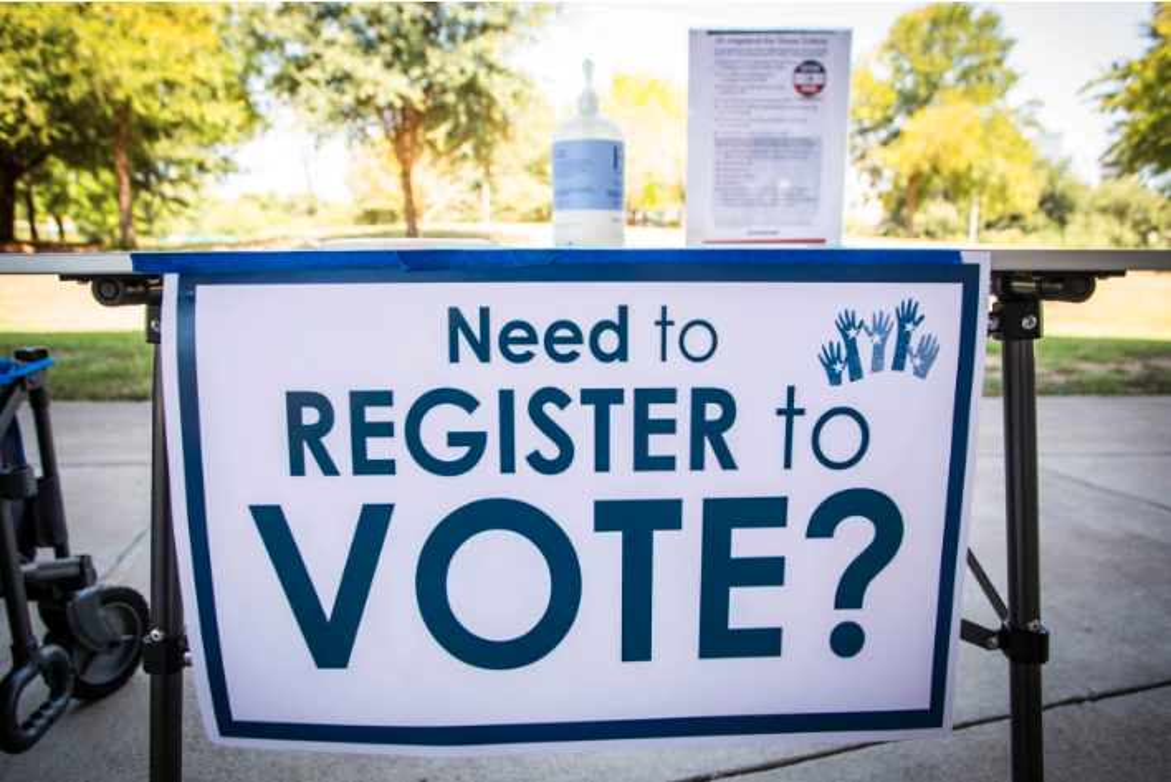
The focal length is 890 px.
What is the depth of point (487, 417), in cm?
99.3
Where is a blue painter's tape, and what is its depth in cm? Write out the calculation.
Position in the image: (508, 262)
Opposite edges: (138, 262), (958, 255)
Span in pixels = sqrt((958 - 138)^2 + (262 - 255)^2) = 820 px
Actual span: about 87.9 cm
Distance = focal length * actual span / span in pixels = 890 * 87.9 / 820 = 95.4 cm
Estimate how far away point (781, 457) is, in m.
1.020
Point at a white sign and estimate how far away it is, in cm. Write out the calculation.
Position in the image: (574, 505)
Opposite edges: (177, 511), (965, 491)
Span in pixels = sqrt((965 - 177)^2 + (511 - 491)^2) = 788 px
Actual span: about 89.5 cm
Distance = focal length * actual span / span in pixels = 890 * 89.5 / 788 = 101.1 cm
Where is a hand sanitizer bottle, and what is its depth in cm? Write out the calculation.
Position in the image: (589, 176)
Opposite edges: (587, 60), (589, 245)
Span in pixels = sqrt((589 - 587)^2 + (245 - 60)^2) = 185 px
Actual span: about 24.3 cm
Distance = focal length * actual span / span in pixels = 890 * 24.3 / 185 = 116.9 cm
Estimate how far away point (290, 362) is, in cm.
97.8
